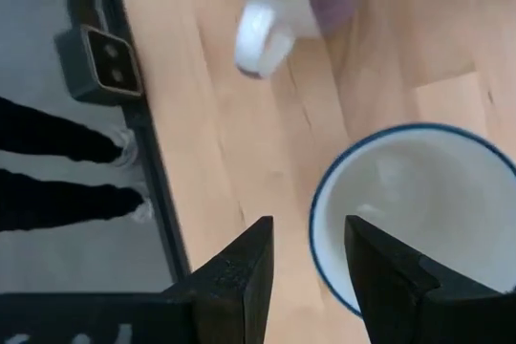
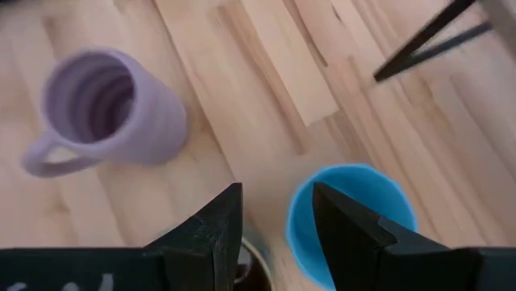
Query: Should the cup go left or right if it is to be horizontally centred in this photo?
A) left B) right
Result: B)
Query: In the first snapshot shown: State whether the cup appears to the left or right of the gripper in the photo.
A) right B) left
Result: A)
